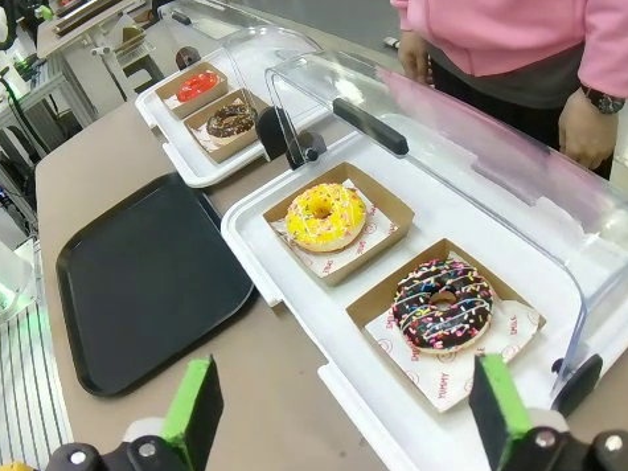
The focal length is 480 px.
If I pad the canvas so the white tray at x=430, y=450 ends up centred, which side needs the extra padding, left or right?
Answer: right
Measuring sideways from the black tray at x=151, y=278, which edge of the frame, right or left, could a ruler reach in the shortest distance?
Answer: left
